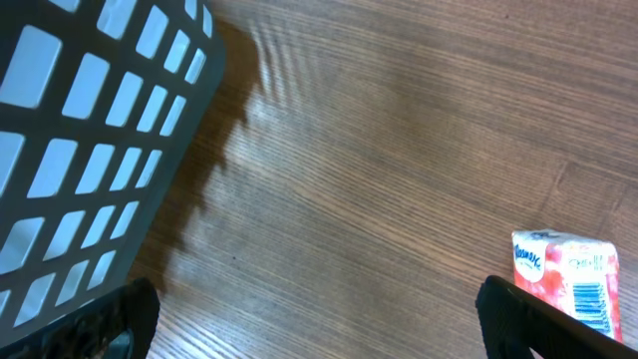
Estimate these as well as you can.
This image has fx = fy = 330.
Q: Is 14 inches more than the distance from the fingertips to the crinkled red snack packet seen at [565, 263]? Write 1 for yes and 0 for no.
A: 1
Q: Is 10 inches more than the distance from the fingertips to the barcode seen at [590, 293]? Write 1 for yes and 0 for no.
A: 1
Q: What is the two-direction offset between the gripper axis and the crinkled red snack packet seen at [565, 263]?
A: 4.9 inches right / 1.5 inches down
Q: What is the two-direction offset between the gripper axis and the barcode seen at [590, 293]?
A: 5.3 inches right / 1.9 inches down
